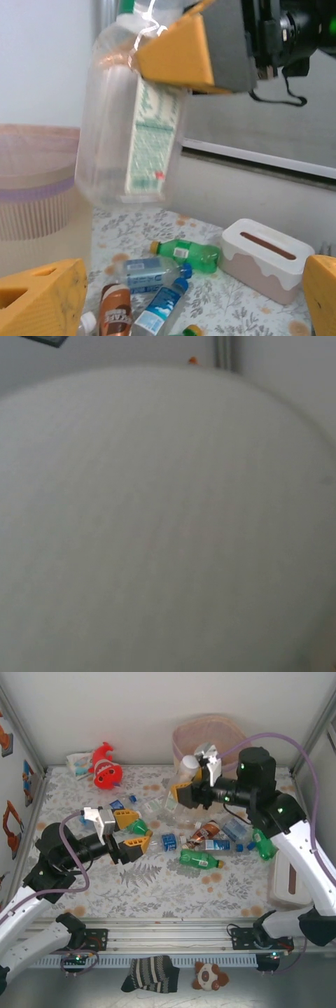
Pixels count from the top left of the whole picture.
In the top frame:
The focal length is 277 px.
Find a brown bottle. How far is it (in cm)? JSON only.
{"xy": [115, 308], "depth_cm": 45.3}
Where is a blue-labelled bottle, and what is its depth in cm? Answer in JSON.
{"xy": [158, 311], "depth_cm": 45.7}
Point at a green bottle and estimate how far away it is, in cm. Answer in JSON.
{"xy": [186, 254], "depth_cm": 61.3}
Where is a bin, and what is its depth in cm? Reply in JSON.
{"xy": [16, 175], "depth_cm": 33.9}
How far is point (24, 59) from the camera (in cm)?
64.3
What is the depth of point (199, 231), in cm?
78.4
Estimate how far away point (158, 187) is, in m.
0.176
